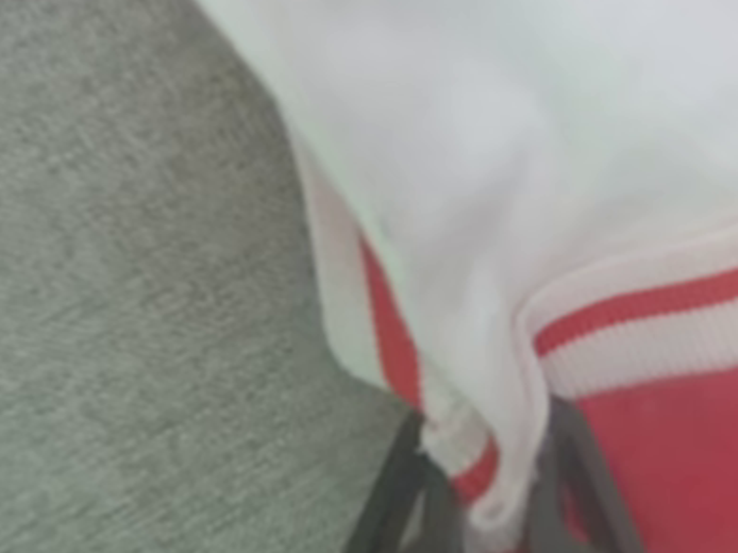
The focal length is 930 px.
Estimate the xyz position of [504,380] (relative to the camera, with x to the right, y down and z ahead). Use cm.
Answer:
(1.4, 1.0, 9.3)

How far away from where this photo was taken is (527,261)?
103 mm

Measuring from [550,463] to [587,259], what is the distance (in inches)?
1.07

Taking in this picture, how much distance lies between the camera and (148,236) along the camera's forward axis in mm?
122

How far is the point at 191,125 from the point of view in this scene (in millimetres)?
122

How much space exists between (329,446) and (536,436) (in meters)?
0.037

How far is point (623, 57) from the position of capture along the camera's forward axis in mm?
105

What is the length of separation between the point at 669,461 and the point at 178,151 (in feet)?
0.235

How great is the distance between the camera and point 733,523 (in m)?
0.111

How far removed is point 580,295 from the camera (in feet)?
0.342

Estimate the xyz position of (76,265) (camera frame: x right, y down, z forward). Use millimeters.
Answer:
(-35, -1, 122)

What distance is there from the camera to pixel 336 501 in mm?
120

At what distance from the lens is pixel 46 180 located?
122mm

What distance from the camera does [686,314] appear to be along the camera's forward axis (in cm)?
10.3

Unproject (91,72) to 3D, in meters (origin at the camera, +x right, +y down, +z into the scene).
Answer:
(-0.033, -0.025, 0.123)
